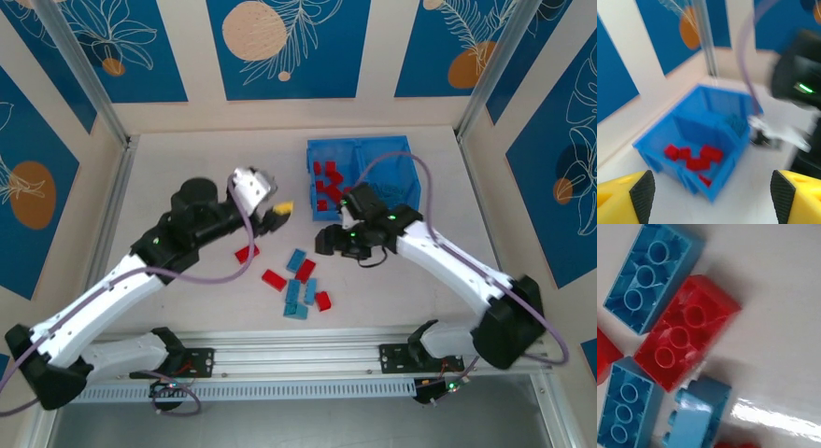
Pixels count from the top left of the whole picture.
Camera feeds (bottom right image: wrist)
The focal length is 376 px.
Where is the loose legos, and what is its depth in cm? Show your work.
Location: (629, 406)
Edge pixels: (604, 404), (656, 417)
Apparent span = √((656 - 604)² + (417 - 404)²) = 54 px
Actual span ≈ 3.6 cm
Depth = focal length · actual span / apparent span = 376 · 3.6 / 54 = 25.1 cm
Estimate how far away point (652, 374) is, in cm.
22.6
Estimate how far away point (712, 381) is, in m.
0.229
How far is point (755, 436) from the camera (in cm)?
22.8
